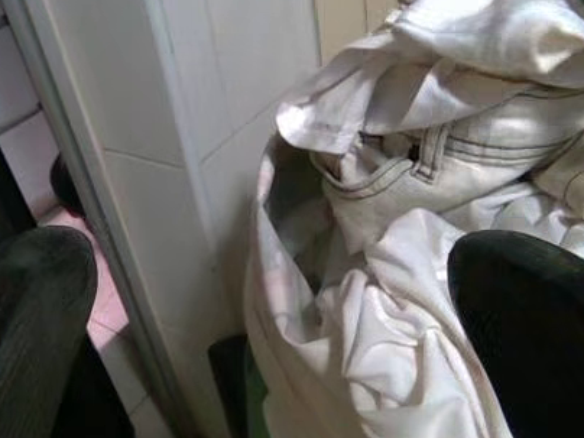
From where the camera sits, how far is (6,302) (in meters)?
0.066

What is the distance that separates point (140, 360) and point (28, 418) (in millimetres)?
944

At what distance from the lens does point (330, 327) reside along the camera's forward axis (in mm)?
272

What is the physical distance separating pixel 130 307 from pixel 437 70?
656 millimetres

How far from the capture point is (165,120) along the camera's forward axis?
21.08 inches

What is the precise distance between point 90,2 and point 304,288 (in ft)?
1.084

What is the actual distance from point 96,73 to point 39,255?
0.507m

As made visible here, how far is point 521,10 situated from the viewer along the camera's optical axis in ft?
0.742

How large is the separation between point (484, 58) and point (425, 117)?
41 millimetres

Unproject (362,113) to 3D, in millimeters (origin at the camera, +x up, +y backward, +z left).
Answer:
(52, -293, -34)

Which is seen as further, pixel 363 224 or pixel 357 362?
pixel 363 224

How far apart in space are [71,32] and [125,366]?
24.15 inches

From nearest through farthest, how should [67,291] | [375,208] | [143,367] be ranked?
1. [67,291]
2. [375,208]
3. [143,367]

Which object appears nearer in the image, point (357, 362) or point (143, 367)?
point (357, 362)

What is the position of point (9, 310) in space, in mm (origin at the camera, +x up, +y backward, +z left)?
(-11, -66, 33)

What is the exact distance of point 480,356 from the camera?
4.00 inches

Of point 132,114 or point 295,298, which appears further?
point 132,114

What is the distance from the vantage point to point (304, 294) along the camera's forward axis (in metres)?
0.318

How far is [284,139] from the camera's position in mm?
345

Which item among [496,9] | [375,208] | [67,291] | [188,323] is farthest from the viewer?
[188,323]

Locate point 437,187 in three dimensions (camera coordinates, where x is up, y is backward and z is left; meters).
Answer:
(0.015, -0.279, -0.066)

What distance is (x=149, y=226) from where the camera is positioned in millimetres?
666

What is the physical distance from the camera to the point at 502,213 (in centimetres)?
26.9
